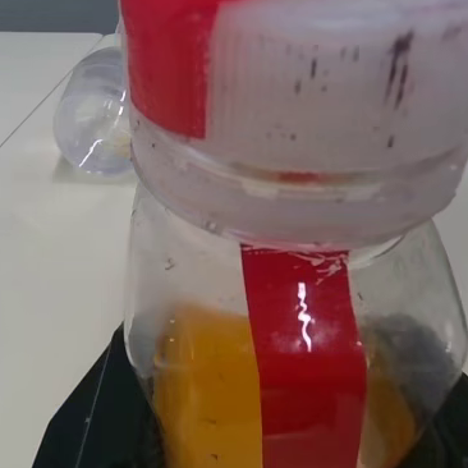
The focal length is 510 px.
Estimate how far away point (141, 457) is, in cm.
6.0
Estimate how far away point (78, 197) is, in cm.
31.6
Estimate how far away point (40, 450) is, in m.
0.062
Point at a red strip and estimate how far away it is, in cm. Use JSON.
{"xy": [311, 460], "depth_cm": 6.2}
